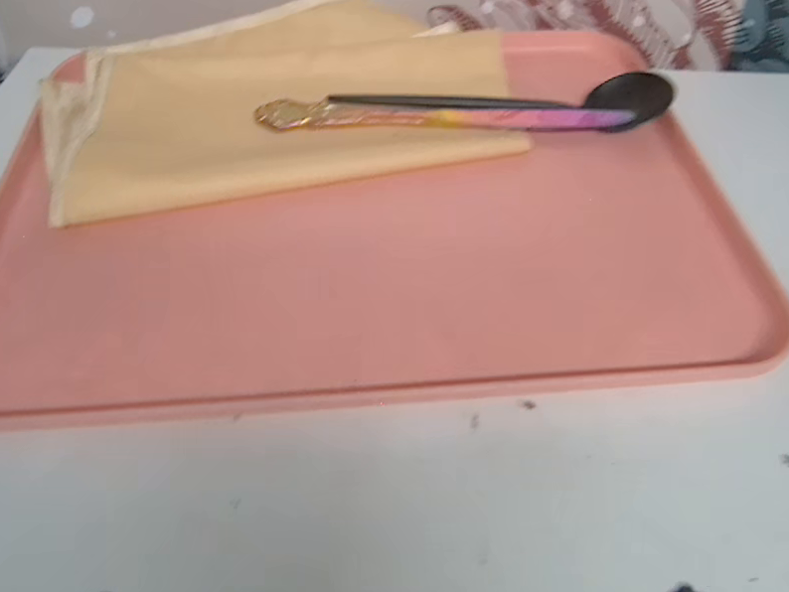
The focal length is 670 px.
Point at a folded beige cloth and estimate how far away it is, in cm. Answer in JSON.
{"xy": [264, 158], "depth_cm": 37.0}
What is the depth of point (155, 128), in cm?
38.3
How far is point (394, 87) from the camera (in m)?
0.417
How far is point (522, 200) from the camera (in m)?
0.363
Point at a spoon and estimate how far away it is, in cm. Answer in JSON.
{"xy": [471, 113], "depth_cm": 40.1}
